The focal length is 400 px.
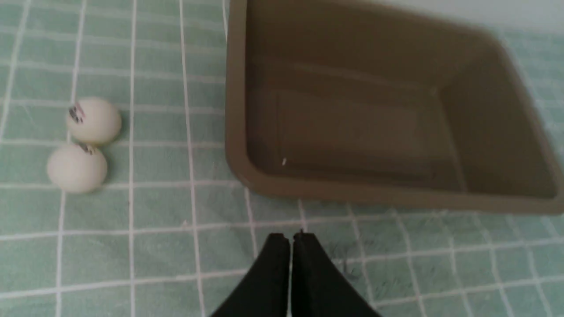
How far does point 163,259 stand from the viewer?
0.296 meters

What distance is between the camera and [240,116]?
268mm

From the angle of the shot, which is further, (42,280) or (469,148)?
(469,148)

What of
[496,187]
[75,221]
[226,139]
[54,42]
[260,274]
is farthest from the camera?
[496,187]

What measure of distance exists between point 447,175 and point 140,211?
0.302 metres

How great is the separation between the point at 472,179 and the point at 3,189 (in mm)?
418

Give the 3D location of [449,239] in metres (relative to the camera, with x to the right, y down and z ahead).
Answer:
(0.156, 0.072, 0.378)

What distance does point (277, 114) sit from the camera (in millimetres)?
385

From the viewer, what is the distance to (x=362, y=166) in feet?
1.271

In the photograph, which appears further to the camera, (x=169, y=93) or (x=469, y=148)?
(x=469, y=148)

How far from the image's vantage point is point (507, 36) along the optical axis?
58.3 centimetres

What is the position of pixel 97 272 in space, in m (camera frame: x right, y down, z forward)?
(-0.130, 0.076, 0.278)

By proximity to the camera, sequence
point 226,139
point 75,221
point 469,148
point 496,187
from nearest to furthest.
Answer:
point 226,139
point 75,221
point 496,187
point 469,148

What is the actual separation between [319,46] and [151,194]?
23.2cm

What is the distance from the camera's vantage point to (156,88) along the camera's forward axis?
1.184ft

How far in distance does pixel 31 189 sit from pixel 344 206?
24.9 centimetres

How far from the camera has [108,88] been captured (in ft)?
1.135

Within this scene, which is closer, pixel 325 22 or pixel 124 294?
pixel 124 294

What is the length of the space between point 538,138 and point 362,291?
0.214 metres

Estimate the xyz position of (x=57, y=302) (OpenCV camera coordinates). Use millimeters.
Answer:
(-149, 92, 264)

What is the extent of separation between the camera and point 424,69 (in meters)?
0.465

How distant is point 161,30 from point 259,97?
4.65 inches

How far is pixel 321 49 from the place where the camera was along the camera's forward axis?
1.398 feet
